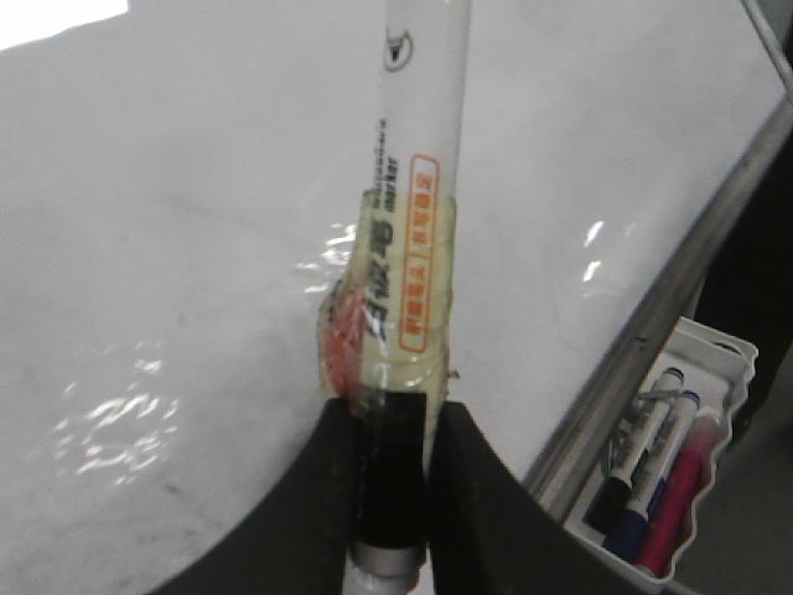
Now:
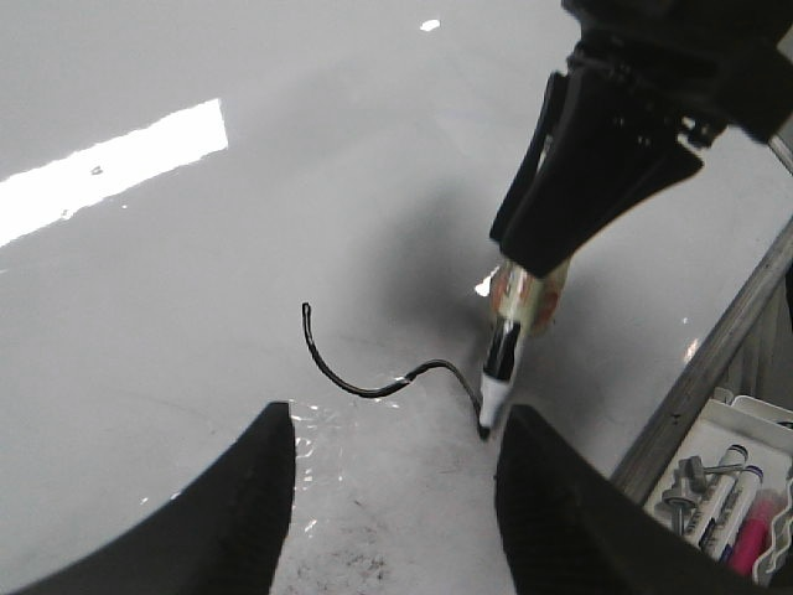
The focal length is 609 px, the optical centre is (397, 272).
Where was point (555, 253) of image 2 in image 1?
moved
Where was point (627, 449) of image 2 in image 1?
[584, 382]
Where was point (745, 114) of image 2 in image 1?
moved
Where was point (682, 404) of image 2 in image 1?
[649, 325]
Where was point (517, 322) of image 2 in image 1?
moved
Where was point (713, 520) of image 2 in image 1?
[645, 451]
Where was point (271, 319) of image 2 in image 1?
[34, 159]
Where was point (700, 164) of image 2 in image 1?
moved
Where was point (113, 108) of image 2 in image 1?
out of view
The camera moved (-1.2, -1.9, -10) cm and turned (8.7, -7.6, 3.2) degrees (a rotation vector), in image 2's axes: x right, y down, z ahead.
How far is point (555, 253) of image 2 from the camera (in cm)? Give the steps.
Match in image 1: it moved, so can't triangulate
Depth by eye ≈ 24.0 cm
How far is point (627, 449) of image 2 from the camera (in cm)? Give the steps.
Match in image 1: (584, 382)
Lens distortion: small
Without the rotation = (584, 382) rotated by (-8.7, 7.6, -3.2) degrees = (696, 476)
Shift in x = 696 - 627 = 69 px
Pixels from centre = 696 - 397 = 299 px
Depth = (focal length × move right - pixels from centre × move ahead) / shift = (609 × (-1.2) - 299 × (-10)) / 69 = (-730.8 - (-2990)) / 69 = 2259.2 / 69 = 32.7 cm
